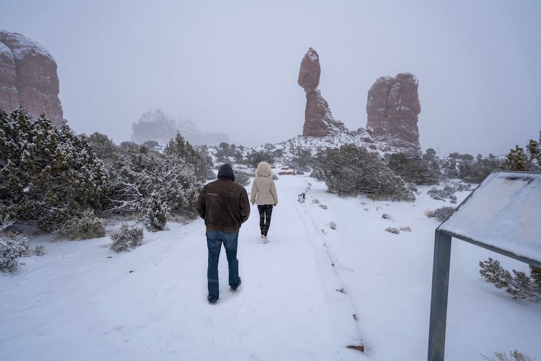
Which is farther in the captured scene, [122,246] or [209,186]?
[122,246]

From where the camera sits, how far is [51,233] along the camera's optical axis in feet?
18.2

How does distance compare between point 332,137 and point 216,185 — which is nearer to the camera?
point 216,185

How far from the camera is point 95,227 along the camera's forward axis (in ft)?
19.2

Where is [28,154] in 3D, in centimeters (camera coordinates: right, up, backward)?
(-617, 65, -517)

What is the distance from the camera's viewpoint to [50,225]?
5594 millimetres

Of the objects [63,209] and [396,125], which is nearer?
[63,209]

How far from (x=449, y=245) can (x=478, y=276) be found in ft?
15.4

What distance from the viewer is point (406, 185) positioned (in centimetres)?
1232

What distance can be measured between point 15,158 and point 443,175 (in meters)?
25.8

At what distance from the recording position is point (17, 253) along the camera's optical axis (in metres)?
4.00

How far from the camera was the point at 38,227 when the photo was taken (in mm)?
5648

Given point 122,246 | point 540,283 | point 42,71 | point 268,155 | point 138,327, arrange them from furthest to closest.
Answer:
1. point 42,71
2. point 268,155
3. point 122,246
4. point 540,283
5. point 138,327

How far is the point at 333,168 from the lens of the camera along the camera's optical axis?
1418 centimetres

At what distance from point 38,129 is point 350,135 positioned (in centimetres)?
5233

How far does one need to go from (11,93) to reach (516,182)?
63.9m

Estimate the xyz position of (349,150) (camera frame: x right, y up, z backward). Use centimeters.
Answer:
(555, 214, -1431)

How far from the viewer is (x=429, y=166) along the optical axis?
16906 mm

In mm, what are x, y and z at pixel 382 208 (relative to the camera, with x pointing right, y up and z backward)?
(5926, -1468, -10766)

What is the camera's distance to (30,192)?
212 inches

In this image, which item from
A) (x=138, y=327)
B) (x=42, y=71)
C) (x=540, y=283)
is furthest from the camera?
(x=42, y=71)

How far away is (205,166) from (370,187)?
11.3 meters

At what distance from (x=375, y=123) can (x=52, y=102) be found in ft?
245
